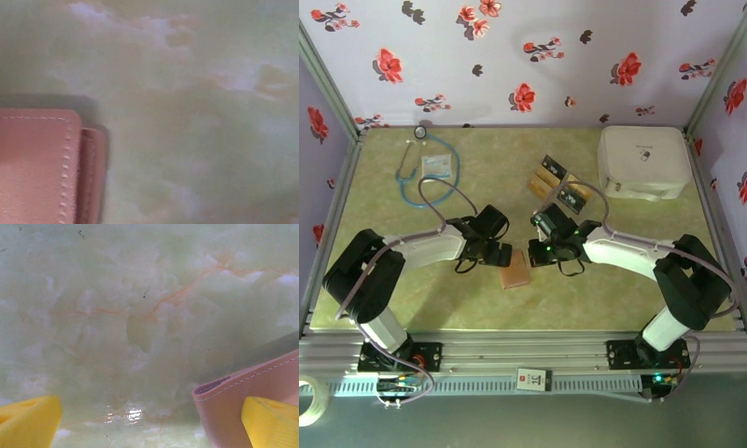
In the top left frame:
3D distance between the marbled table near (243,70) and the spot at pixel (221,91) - 8mm
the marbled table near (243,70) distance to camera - 129mm
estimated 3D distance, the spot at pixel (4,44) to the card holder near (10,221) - 63mm
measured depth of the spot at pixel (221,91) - 130mm
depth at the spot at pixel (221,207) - 128mm
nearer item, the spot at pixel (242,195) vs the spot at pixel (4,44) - the spot at pixel (242,195)
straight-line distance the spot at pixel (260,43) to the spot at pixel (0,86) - 86mm
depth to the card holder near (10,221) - 132mm
